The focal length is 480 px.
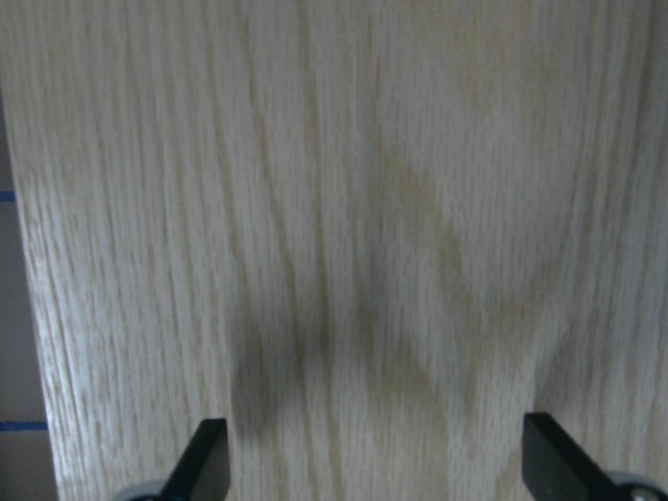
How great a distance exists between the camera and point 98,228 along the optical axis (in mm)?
157

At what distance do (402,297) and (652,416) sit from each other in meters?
0.101

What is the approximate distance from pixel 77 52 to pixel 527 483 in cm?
18.7

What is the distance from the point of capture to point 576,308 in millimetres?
165

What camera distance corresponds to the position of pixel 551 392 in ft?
0.558

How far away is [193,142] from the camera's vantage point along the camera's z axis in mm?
153

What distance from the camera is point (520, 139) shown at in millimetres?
155

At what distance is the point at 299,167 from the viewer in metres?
0.155

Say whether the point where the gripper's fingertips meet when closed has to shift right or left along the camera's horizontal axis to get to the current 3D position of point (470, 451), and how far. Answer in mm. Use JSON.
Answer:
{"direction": "right", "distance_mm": 36}

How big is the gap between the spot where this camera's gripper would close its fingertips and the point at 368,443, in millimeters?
15

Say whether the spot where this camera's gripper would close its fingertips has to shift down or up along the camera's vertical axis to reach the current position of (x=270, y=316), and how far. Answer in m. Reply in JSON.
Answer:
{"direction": "up", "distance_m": 0.036}

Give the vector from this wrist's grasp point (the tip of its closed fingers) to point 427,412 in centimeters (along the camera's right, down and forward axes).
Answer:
(2.0, -0.1, 1.0)

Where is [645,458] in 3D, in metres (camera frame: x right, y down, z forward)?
(0.113, 0.075, 0.175)

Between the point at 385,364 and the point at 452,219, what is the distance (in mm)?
54

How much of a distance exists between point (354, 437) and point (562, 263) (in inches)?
3.68

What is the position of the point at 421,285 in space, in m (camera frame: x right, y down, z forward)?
(0.029, 0.011, 0.163)

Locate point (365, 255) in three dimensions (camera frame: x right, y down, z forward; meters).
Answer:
(0.010, 0.001, 0.160)

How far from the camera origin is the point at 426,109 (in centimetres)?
15.3

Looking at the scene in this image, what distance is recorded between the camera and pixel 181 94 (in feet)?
0.493

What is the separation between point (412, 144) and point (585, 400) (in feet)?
0.357

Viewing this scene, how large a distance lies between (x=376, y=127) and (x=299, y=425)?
0.344 feet

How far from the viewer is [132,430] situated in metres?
0.169
